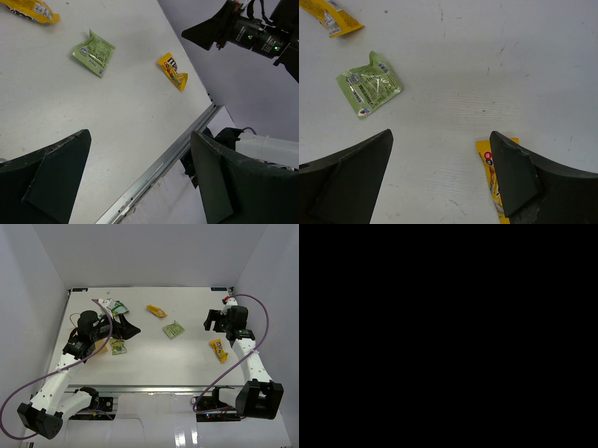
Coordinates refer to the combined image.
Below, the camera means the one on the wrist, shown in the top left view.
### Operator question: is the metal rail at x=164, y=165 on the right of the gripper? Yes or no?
yes

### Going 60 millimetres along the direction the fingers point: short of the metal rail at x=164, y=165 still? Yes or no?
yes

